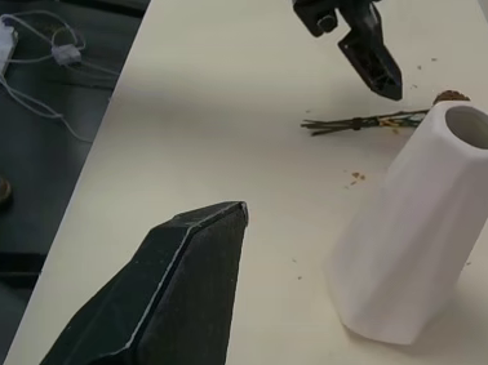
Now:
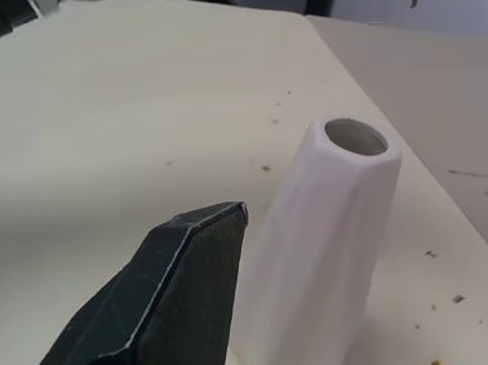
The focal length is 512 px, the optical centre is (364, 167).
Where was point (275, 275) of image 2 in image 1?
[375, 236]
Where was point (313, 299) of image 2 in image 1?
[403, 267]
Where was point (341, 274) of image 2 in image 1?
[434, 251]
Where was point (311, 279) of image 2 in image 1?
[406, 248]
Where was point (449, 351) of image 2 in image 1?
out of view
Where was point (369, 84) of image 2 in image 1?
out of view
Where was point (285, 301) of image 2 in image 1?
[380, 262]
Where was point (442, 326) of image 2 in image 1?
out of view
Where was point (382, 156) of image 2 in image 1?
out of view
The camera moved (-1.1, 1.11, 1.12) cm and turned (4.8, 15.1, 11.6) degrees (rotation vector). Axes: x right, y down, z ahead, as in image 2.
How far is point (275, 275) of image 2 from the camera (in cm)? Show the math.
In image 1: (375, 236)
Lens distortion: small
Corrected for the turn = (375, 236) rotated by (-4.8, -15.1, -11.6) degrees = (257, 293)
Shift in x = 257 - 275 = -18 px
Pixels from centre = 257 - 364 = -107 px
Depth = (focal length * move right - pixels from centre * move ahead) / shift = (512 * (-1.1) - (-107) * 1.12) / (-18) = (-563.2 - (-119.84)) / (-18) = -443.36 / (-18) = 24.6 cm
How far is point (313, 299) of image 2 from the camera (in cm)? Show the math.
In image 1: (403, 267)
Lens distortion: small
Corrected for the turn = (403, 267) rotated by (-4.8, -15.1, -11.6) degrees = (292, 317)
Shift in x = 292 - 313 = -21 px
Pixels from centre = 292 - 364 = -72 px
Depth = (focal length * move right - pixels from centre * move ahead) / shift = (512 * (-1.1) - (-72) * 1.12) / (-21) = (-563.2 - (-80.64)) / (-21) = -482.56 / (-21) = 23.0 cm
